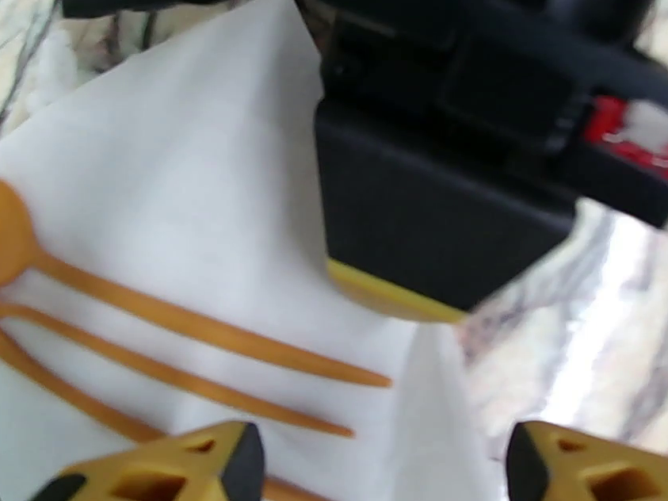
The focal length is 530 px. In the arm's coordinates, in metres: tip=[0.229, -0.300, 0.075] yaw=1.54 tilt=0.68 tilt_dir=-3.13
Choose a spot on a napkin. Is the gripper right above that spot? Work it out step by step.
Napkin: pixel (187, 151)
Spot straight below the gripper: (367, 377)
Error right in the image: about -0.059 m
Error up in the image: about 0.071 m
Image right, in the arm's axes = (cos(yaw), sin(yaw)) = (cos(1.54), sin(1.54)) = (0.031, 1.000)
Image up, in the arm's axes = (-sin(yaw), cos(yaw)) = (-1.000, 0.031)
Move = error right * image right + error up * image up = -0.059 * (0.031, 1.000) + 0.071 * (-1.000, 0.031) = (-0.073, -0.057) m
Goal = tip + move = (0.229, -0.300) + (-0.073, -0.057) = (0.156, -0.357) m
Length of the move = sqrt((-0.073)^2 + (-0.057)^2) = 0.093 m
Lined up (within 0.02 m)? 0.093 >= 0.02, so no
